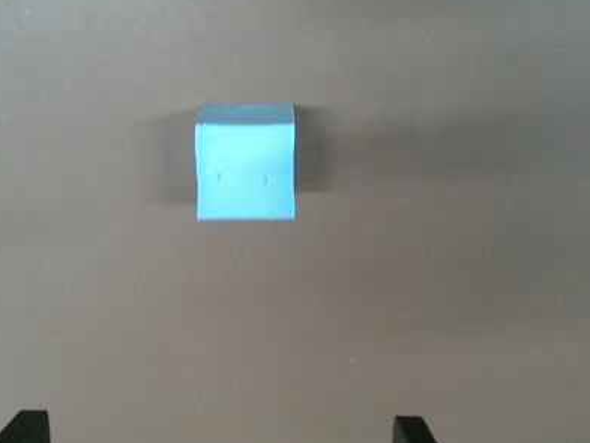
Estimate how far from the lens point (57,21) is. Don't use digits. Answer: three hundred sixty-three millimetres
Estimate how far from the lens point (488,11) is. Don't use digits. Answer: three hundred seventy-two millimetres
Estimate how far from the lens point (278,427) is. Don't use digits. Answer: four hundred eighty-five millimetres
